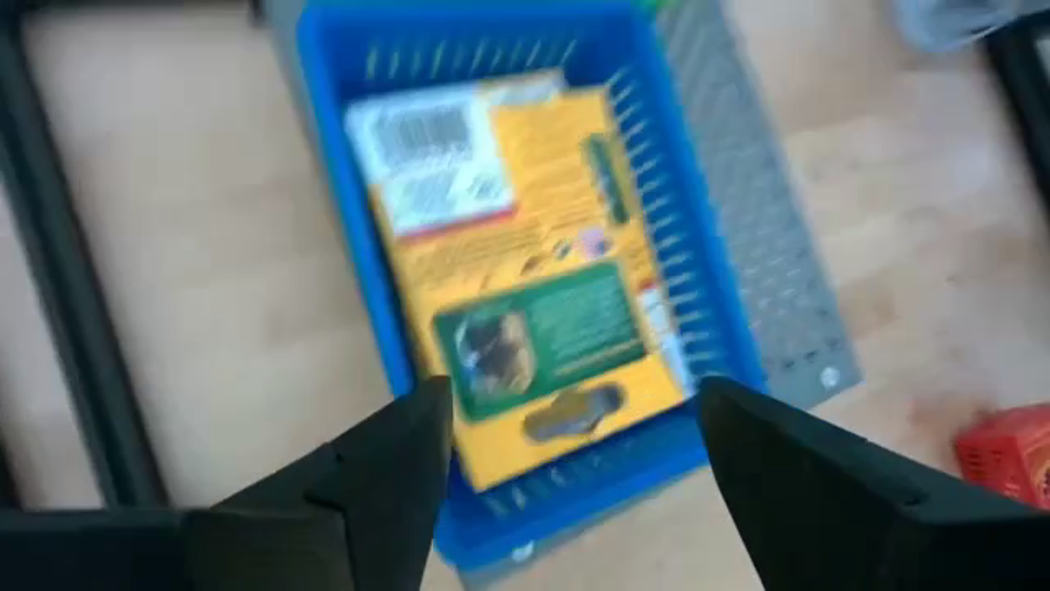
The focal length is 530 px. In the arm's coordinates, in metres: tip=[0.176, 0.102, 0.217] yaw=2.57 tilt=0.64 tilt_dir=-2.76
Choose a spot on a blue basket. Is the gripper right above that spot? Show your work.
Blue basket: at (363, 41)
Going straight down, the gripper lands at: (396, 391)
Offset right in the image: about -0.039 m
Offset up in the image: about 0.137 m
Image right, in the arm's axes = (cos(yaw), sin(yaw)) = (cos(2.57), sin(2.57)) = (-0.841, 0.541)
Image up, in the arm's axes = (-sin(yaw), cos(yaw)) = (-0.541, -0.841)
Move = offset right * image right + offset up * image up = -0.039 * (-0.841, 0.541) + 0.137 * (-0.541, -0.841) = (-0.041, -0.136) m
New position = tip + move = (0.176, 0.102) + (-0.041, -0.136) = (0.135, -0.034) m
Distance to move = sqrt((-0.041)^2 + (-0.136)^2) = 0.142 m
Lined up (within 0.02 m)? 0.142 >= 0.02, so no
